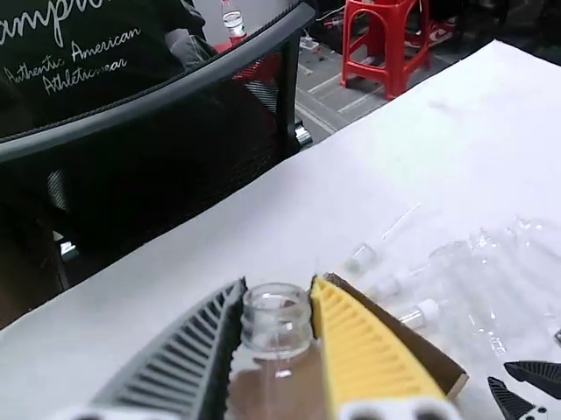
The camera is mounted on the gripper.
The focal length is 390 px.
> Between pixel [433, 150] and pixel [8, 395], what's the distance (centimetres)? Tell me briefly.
About 60.3 cm apart.
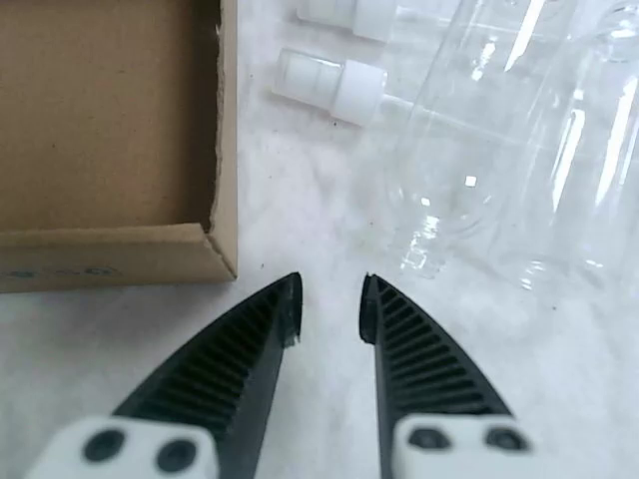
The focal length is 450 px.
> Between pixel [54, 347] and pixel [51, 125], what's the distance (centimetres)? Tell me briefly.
About 8.8 cm apart.
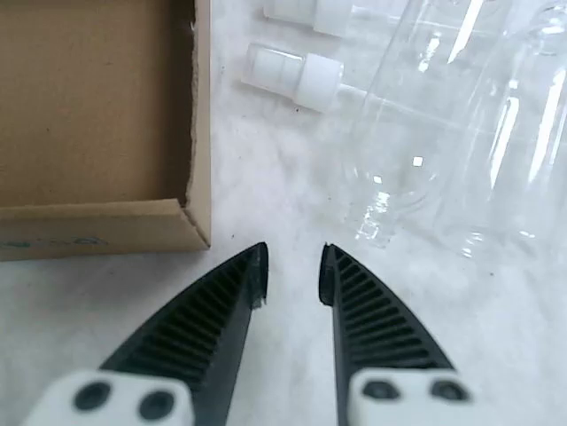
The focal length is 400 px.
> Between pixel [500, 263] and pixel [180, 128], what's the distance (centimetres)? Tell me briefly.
About 15.1 cm apart.
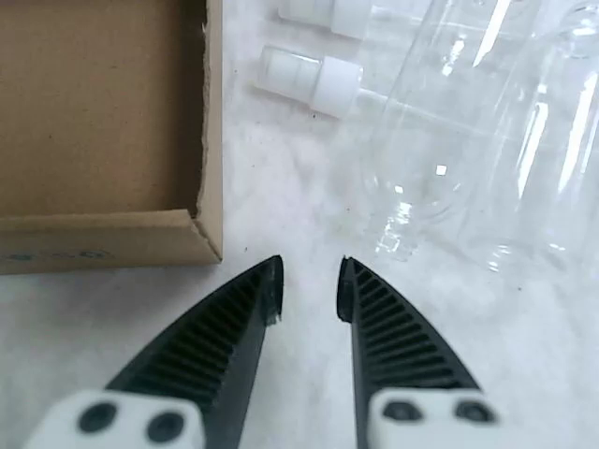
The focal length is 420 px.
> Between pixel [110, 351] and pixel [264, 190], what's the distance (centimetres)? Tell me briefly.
About 8.4 cm apart.
